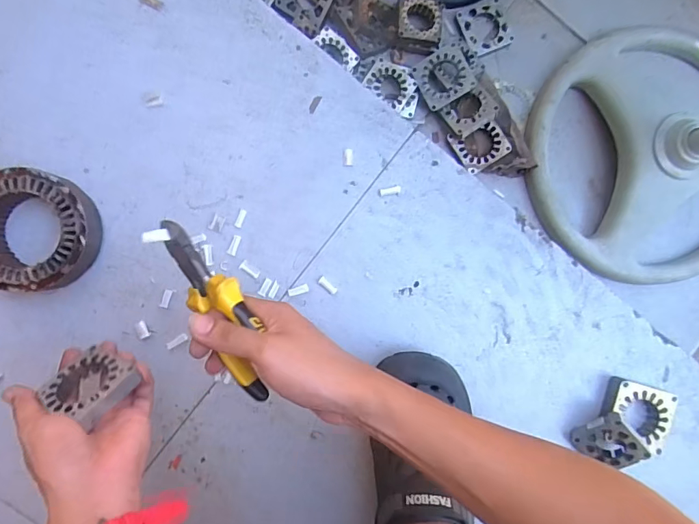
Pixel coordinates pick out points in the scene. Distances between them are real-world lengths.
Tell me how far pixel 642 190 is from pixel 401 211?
419mm

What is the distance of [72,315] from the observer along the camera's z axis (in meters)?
0.497

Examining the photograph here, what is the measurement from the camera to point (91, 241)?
0.489 metres

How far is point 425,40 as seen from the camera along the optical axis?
68.8 cm

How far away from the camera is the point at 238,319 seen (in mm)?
339

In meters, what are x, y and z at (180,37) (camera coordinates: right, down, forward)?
(-0.185, -0.246, 0.505)

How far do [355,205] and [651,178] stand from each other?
47.5cm

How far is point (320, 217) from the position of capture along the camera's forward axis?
1.701 feet

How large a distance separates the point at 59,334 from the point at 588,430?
1.971ft

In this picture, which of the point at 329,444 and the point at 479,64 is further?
the point at 479,64

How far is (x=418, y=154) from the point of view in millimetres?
529

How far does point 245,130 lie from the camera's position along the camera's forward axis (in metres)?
0.508

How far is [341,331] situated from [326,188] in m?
0.163

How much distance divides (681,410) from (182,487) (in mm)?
603

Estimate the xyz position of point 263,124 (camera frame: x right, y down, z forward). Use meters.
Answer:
(-0.095, -0.152, 0.510)

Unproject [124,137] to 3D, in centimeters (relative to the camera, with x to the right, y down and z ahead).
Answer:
(-24.3, -13.4, 49.7)

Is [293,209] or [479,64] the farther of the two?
[479,64]

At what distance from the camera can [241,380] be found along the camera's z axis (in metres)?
0.366

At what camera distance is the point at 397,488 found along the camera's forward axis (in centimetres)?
43.5

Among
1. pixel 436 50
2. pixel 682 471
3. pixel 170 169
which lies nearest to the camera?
pixel 170 169

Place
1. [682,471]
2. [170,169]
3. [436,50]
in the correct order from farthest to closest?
1. [436,50]
2. [682,471]
3. [170,169]

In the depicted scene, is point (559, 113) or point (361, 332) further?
point (559, 113)

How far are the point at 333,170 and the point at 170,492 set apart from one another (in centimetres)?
40.1
